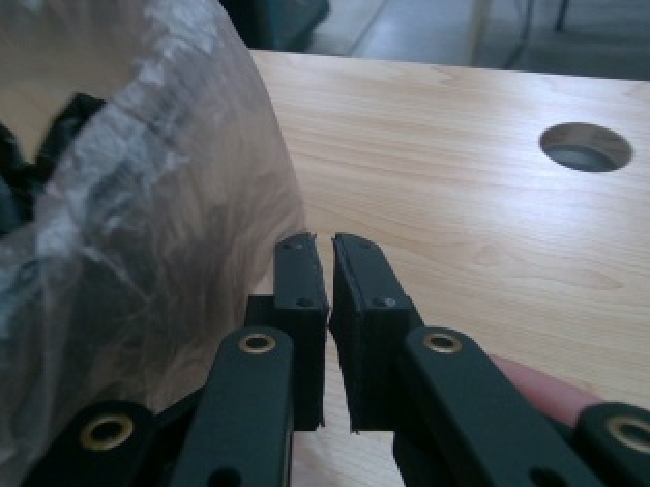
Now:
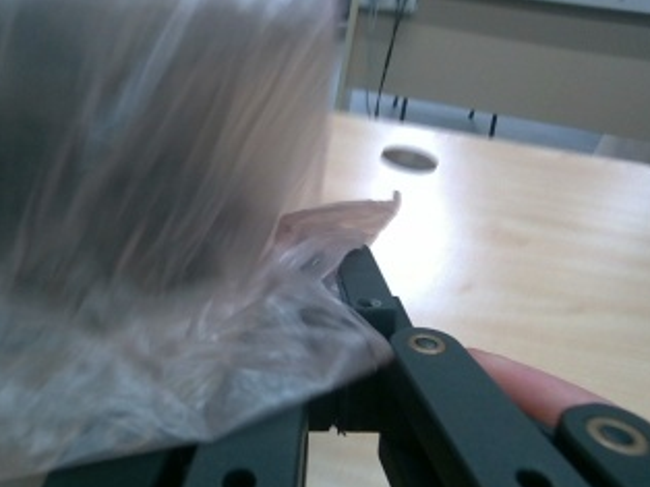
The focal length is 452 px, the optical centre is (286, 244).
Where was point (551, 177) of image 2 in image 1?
out of view
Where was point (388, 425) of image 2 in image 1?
on the gripper
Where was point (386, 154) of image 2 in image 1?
[546, 137]
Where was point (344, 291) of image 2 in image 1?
on the gripper
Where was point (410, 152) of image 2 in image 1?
[586, 128]
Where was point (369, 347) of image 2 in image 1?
moved
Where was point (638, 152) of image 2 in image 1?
out of view
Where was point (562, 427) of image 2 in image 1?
on the gripper
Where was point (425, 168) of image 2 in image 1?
[610, 160]
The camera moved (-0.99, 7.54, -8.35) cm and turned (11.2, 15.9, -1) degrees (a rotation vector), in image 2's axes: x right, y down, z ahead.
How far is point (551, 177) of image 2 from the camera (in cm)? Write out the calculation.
Match in image 1: out of view, so can't triangulate
Depth by eye: about 39.9 cm
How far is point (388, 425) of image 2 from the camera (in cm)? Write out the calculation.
Match in image 1: it moves with the camera, so can't triangulate
Depth by eye: about 7.2 cm
